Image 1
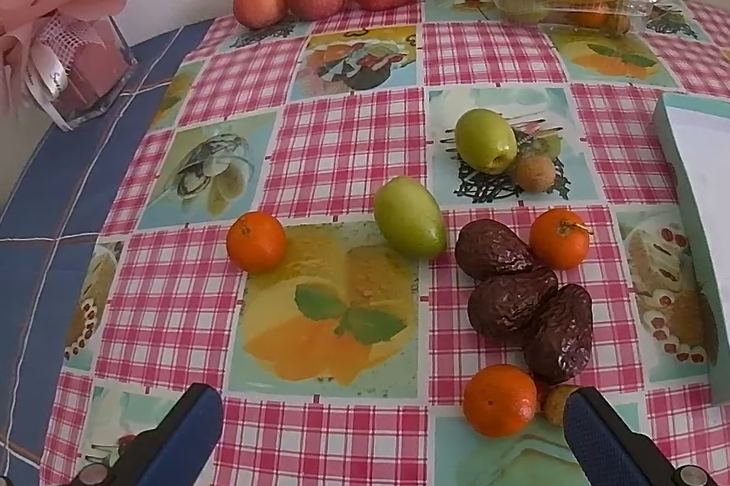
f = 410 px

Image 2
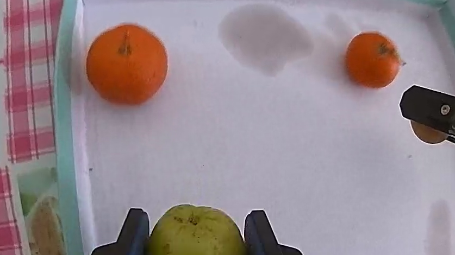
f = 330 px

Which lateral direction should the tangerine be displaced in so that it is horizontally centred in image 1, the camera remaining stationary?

left

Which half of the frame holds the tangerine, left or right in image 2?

left

